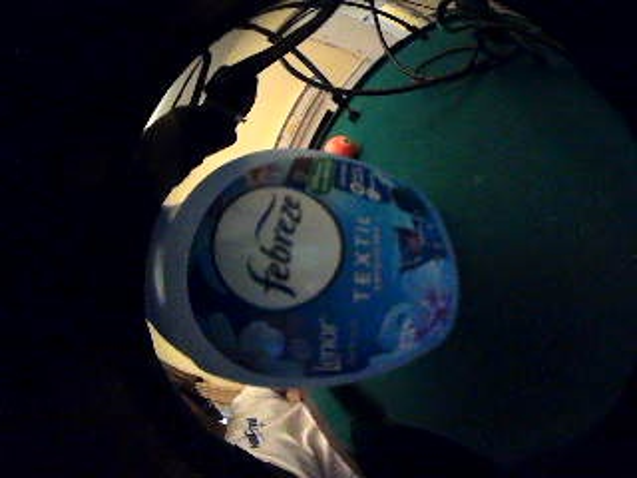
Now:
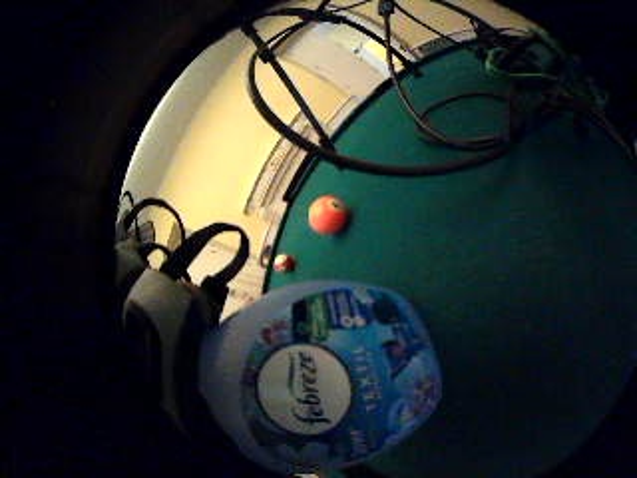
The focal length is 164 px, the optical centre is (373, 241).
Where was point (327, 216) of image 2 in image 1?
[339, 148]
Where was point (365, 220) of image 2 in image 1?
[370, 150]
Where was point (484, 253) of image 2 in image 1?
[446, 143]
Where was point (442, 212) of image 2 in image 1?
[421, 127]
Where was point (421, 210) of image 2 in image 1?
[407, 130]
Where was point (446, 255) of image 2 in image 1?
[421, 152]
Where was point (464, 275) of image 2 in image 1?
[432, 160]
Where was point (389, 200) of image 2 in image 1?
[387, 131]
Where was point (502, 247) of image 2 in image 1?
[458, 136]
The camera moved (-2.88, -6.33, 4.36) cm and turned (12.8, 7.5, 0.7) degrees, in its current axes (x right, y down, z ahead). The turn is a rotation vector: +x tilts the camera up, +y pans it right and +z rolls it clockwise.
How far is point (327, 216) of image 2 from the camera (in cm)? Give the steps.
Same point in image 1: (339, 148)
Lens distortion: too large to triangulate
Depth by eye ≈ 21.9 cm
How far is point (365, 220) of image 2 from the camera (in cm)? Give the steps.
Same point in image 1: (370, 150)
Lens distortion: too large to triangulate
Depth by eye ≈ 22.4 cm
